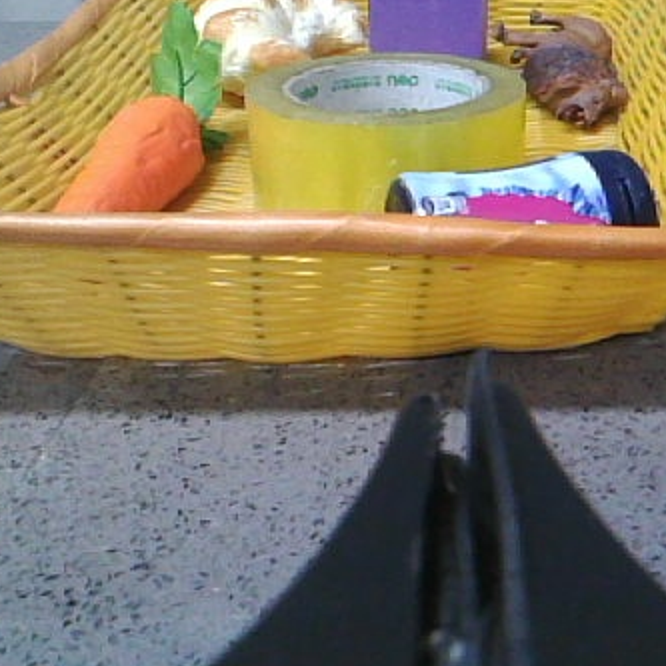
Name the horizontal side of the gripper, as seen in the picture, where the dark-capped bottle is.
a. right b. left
a. right
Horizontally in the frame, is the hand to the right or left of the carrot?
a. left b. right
b. right
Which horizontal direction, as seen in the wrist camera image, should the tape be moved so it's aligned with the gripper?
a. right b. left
a. right
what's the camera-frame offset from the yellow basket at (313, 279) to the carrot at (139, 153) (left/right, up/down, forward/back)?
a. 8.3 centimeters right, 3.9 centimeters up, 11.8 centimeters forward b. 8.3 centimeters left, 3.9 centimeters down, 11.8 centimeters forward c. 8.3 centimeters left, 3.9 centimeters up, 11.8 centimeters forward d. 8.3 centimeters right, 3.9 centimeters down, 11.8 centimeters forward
c. 8.3 centimeters left, 3.9 centimeters up, 11.8 centimeters forward
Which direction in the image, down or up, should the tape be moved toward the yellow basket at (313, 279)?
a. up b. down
b. down
